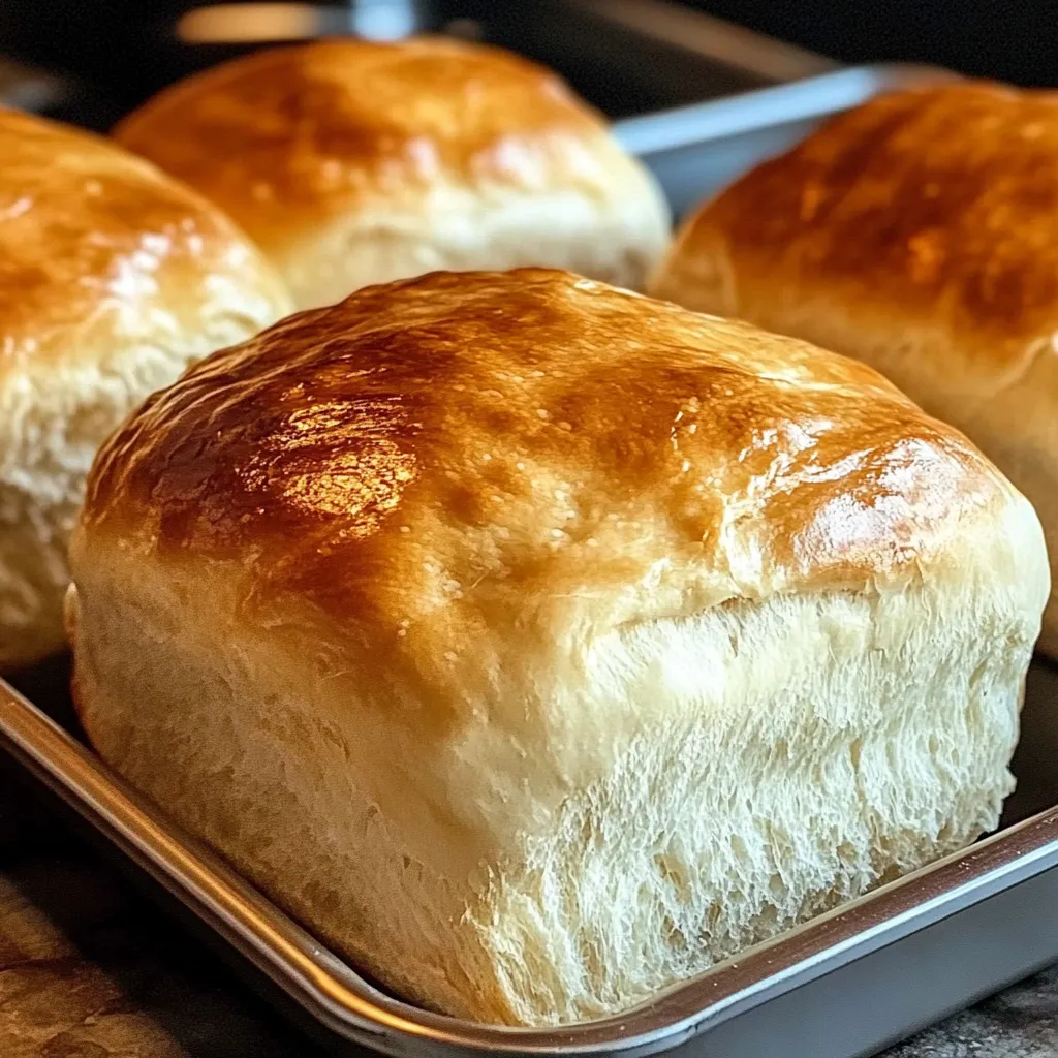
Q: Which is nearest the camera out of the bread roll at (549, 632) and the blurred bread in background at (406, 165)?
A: bread roll
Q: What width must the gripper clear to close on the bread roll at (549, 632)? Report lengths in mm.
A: 102
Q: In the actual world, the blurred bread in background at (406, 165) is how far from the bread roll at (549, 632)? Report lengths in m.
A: 0.220
